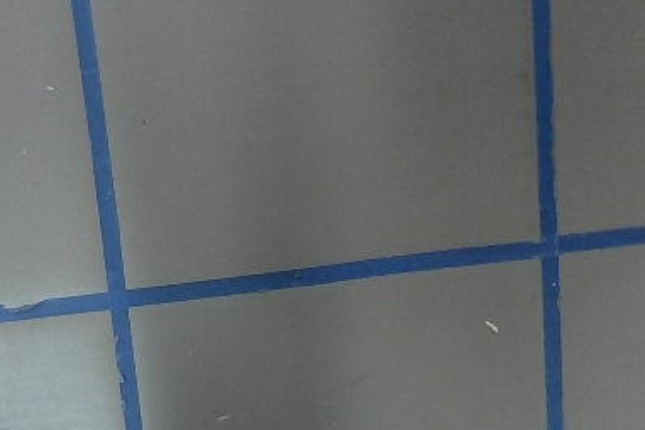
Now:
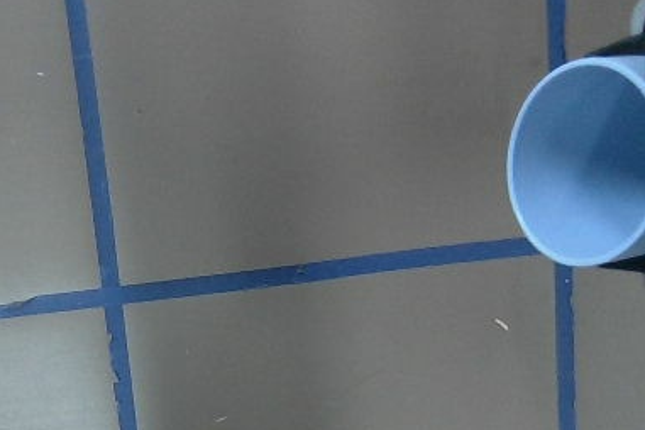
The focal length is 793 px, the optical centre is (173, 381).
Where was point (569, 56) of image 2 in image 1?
[555, 70]
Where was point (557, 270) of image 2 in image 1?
[545, 273]
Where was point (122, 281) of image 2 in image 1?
[128, 285]
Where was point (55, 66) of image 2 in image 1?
[64, 81]
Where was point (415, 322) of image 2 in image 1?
[409, 324]
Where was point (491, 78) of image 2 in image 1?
[481, 91]
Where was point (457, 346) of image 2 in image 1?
[450, 347]
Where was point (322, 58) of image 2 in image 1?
[319, 72]
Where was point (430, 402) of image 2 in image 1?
[424, 401]
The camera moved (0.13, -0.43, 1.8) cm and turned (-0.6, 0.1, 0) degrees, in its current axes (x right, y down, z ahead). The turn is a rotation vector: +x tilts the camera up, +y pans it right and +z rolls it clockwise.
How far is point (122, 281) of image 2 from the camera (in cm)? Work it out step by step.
Same point in image 1: (128, 285)
Lens distortion: small
Without the rotation = (128, 285) rotated by (0.6, -0.1, 0) degrees = (127, 277)
Disparity in x = 127 - 122 = 5 px, too small to triangulate
Depth ~ 41.8 cm
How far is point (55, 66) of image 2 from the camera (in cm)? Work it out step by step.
Same point in image 1: (64, 81)
Lens distortion: small
Without the rotation = (64, 81) rotated by (0.6, -0.1, 0) degrees = (62, 71)
Disparity in x = 62 - 55 = 7 px, too small to triangulate
Depth ~ 39.9 cm
